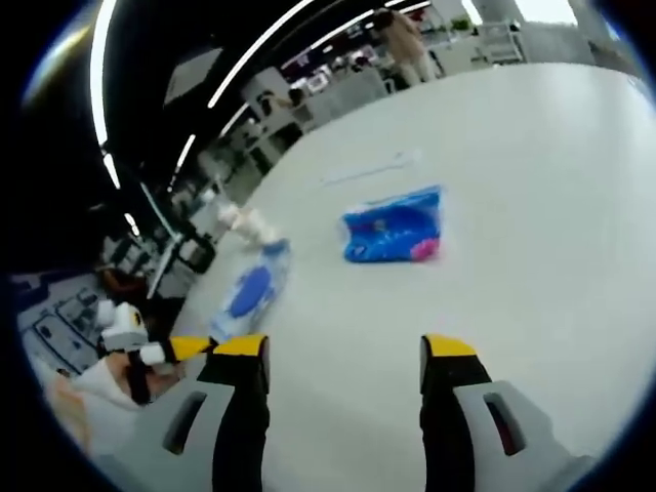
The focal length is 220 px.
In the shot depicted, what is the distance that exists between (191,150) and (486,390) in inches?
211.58

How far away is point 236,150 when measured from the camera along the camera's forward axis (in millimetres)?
4220

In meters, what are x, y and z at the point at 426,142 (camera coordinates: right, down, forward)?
(0.167, -0.186, 0.367)

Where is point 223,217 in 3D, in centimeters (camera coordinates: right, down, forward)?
(-26.5, -5.0, 44.5)

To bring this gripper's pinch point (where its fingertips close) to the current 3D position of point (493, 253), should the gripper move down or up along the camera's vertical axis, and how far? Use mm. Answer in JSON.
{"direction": "up", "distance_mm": 42}

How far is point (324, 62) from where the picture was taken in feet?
8.63

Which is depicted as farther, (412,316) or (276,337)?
(276,337)

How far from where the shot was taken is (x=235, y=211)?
1.515 feet

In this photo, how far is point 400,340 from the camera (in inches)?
7.13

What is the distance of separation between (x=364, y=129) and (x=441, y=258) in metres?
0.54

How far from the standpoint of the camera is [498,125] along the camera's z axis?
0.28 m

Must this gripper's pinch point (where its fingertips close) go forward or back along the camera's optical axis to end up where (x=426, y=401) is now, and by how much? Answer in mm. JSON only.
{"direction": "back", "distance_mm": 67}

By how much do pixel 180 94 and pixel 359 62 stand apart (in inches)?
107.21

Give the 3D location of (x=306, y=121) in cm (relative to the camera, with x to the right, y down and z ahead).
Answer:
(-45.7, -163.0, 266.8)

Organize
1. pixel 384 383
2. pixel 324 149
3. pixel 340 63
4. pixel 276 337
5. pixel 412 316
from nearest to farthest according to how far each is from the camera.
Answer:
pixel 384 383, pixel 412 316, pixel 276 337, pixel 324 149, pixel 340 63

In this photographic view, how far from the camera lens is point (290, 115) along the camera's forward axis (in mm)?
2811

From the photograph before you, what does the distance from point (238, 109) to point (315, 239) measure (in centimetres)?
491.9

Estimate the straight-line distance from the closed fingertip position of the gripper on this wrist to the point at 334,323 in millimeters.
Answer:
117

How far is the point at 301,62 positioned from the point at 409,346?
3.93 meters

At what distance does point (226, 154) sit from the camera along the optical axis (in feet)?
13.60

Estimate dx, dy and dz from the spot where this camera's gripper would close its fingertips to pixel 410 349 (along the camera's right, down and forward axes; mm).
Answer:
(52, 42, 42)

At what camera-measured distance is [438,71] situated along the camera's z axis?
1933mm

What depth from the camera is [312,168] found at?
624mm

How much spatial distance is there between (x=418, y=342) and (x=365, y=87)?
3.544ft

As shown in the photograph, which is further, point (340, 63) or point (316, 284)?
point (340, 63)

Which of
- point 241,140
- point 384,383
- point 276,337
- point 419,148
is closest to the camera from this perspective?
point 384,383

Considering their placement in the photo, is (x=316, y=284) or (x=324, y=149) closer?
(x=316, y=284)
